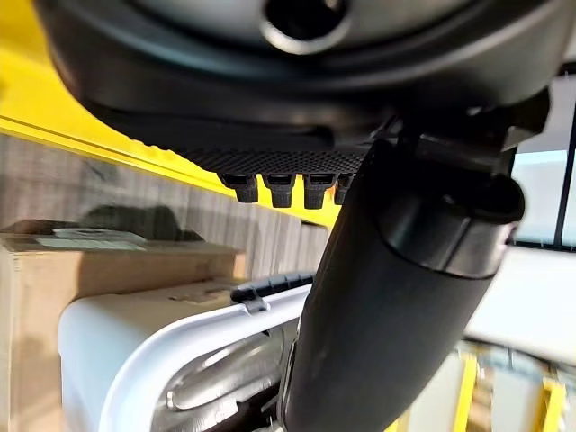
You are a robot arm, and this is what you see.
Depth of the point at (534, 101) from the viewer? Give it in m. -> 0.053 m
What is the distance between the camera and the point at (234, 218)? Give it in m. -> 0.875 m
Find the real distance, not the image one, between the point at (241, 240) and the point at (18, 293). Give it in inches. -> 22.6 in
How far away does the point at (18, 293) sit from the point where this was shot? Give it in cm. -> 38.0 cm
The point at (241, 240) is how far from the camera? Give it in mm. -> 915 mm
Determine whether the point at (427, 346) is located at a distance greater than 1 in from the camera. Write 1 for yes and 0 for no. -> 1
